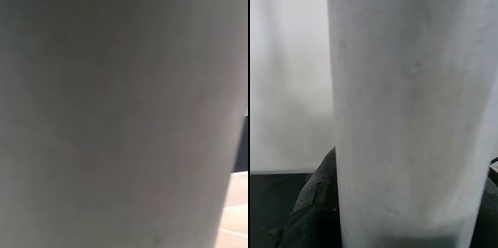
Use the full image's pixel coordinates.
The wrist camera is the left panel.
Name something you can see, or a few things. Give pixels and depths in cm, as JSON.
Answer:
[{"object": "leg", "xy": [75, 142], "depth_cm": 4.6}]

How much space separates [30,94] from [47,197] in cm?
1.6

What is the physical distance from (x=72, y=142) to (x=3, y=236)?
22mm

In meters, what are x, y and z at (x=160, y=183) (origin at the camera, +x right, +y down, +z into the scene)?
(0.006, 0.010, 0.052)

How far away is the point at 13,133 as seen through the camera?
0.047 metres

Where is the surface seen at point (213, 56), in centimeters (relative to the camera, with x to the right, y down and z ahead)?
(1.4, -1.1, 5.0)

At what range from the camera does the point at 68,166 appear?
48mm

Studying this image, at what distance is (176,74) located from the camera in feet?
0.155

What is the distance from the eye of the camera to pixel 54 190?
4.9 cm

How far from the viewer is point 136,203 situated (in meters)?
0.051

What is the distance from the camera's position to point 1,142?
0.047 metres

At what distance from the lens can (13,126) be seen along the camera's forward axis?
46mm

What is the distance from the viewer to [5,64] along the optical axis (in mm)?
44
